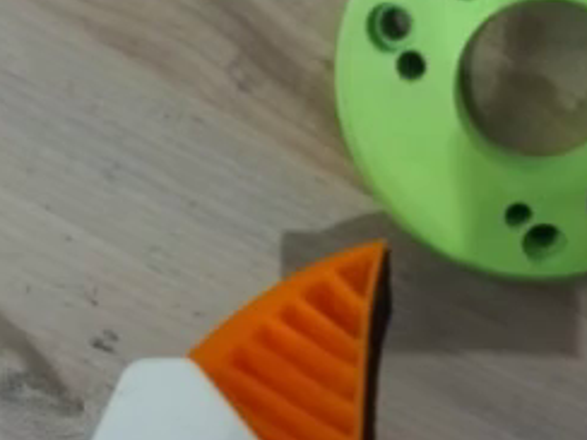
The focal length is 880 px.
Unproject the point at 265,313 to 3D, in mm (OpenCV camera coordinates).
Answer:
(-5, 19, 180)

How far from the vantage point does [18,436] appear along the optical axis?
0.867ft

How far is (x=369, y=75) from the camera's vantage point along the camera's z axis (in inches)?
7.41

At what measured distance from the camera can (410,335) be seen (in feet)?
0.742

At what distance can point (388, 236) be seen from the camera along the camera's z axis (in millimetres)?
219

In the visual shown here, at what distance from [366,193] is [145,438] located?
0.284ft

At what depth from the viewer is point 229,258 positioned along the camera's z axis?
0.760 feet

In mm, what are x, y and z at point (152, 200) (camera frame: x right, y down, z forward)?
(-34, -5, 231)

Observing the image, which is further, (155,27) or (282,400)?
(155,27)

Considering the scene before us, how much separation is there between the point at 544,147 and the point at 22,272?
13.8 centimetres

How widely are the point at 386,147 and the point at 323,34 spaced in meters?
0.034

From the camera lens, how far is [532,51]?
19.6cm

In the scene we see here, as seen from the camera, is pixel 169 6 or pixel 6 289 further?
pixel 6 289

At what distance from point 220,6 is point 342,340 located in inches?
3.38

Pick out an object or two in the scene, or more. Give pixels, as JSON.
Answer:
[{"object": "flat lime-green plastic ring", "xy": [547, 61]}]

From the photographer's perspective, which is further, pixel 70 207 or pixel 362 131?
pixel 70 207

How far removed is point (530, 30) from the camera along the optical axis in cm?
19.5

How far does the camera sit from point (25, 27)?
0.740 ft
